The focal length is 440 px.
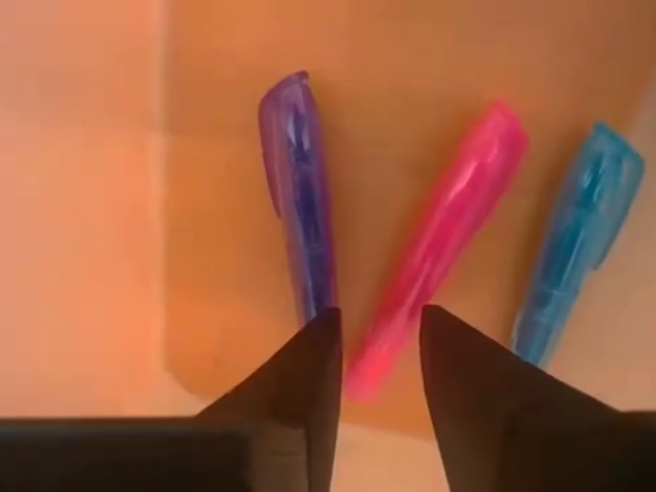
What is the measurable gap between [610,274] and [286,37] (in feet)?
0.324

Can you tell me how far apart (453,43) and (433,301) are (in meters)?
0.064

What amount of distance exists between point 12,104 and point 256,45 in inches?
2.50

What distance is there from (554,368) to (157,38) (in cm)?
13.4

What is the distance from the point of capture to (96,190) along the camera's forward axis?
0.387 feet

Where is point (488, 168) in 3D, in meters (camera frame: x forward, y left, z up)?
(0.100, -0.037, 0.018)

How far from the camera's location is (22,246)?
127 millimetres

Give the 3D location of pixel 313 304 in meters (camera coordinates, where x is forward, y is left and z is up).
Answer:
(0.115, 0.004, -0.015)

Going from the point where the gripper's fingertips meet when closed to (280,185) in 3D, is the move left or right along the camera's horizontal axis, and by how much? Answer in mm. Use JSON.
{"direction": "left", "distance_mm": 25}

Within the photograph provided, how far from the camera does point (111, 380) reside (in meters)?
0.146

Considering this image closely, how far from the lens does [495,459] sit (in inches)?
2.60

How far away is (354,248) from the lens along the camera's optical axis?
0.115m

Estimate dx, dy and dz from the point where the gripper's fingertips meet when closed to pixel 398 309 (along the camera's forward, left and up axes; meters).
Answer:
(0.008, -0.005, 0.003)

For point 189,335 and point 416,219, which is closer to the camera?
point 416,219

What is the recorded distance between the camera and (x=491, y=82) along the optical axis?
3.79 inches

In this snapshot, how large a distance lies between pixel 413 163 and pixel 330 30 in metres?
0.035

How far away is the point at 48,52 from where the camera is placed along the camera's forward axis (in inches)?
4.11

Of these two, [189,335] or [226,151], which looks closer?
[226,151]

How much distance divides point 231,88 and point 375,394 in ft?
0.308

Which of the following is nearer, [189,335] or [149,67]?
[149,67]

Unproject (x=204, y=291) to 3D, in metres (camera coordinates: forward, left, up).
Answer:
(0.127, 0.035, -0.013)

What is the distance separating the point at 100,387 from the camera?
0.148 metres

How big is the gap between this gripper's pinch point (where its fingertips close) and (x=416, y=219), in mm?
27

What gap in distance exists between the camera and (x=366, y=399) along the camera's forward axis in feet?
0.438

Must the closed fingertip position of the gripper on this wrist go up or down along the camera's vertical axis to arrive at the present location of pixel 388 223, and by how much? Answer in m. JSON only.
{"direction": "up", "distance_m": 0.025}
